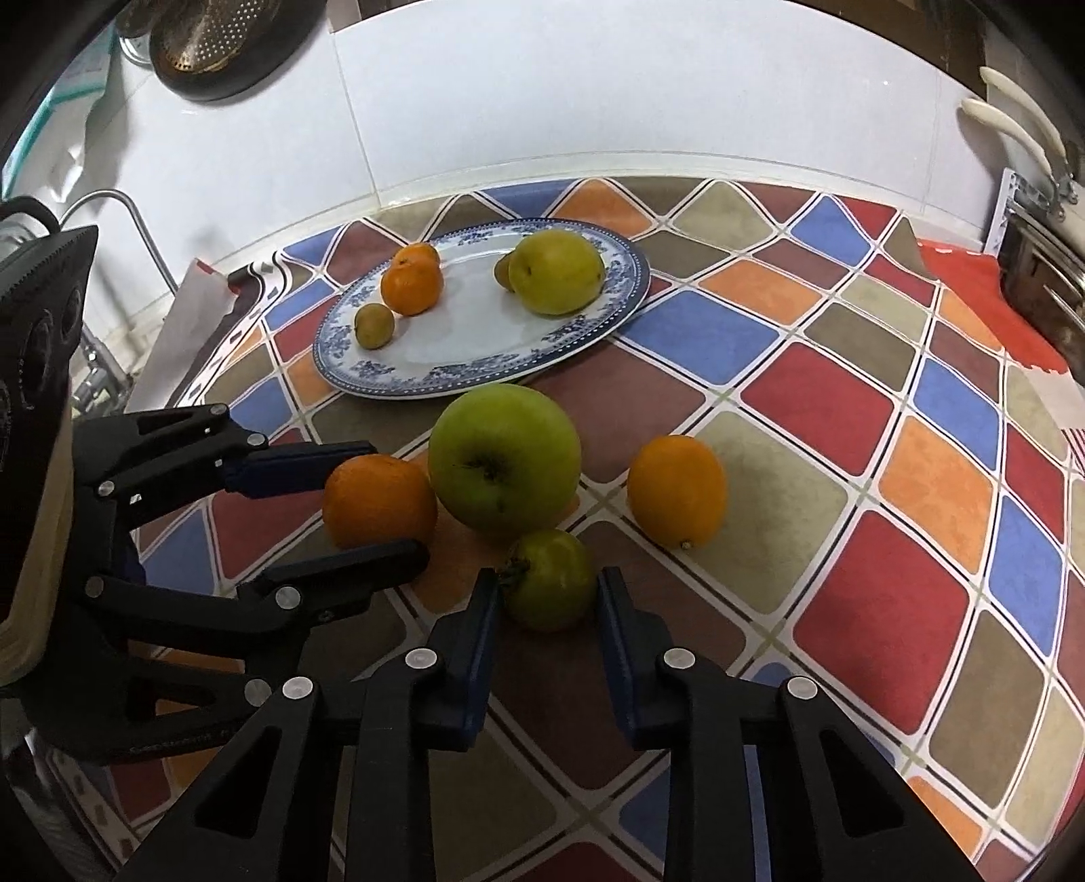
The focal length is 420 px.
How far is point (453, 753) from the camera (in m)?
0.103
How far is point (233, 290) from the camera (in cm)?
34.7
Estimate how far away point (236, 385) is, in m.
0.250
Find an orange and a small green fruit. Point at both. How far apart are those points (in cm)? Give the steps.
Orange: at (676, 488), depth ≈ 12.2 cm
Small green fruit: at (374, 323), depth ≈ 21.9 cm
Offset across the image ≈ 16.6 cm
Depth offset = 21.9 - 12.2 = 9.7 cm
Total distance = √(offset across the image² + depth offset²) = √(16.6² + 9.7²) = 19.2 cm
